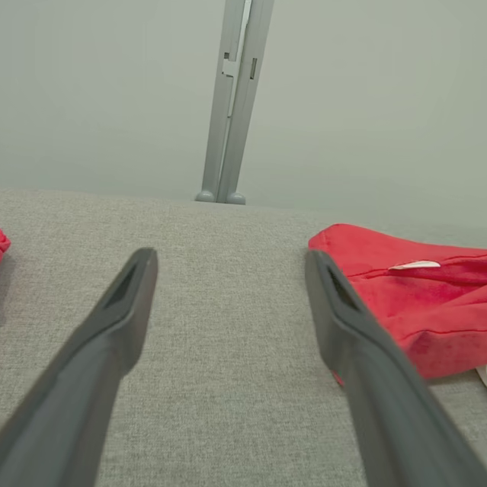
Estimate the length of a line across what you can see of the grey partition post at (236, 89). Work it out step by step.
Actual size ≈ 7.3 cm
Edge pixels: (214, 86), (254, 92)
Size in pixels = sqrt((254 - 214)^2 + (92 - 86)^2) = 40 px
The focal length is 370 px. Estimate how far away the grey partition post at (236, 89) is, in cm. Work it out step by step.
Depth = focal length * actual size / size in pixels = 370 * 7.3 / 40 = 67.5 cm
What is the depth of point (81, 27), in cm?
57.9
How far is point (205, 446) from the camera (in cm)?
18.5
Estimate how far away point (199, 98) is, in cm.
66.5
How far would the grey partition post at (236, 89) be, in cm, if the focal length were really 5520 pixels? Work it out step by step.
Depth = focal length * actual size / size in pixels = 5520 * 7.3 / 40 = 1007.4 cm
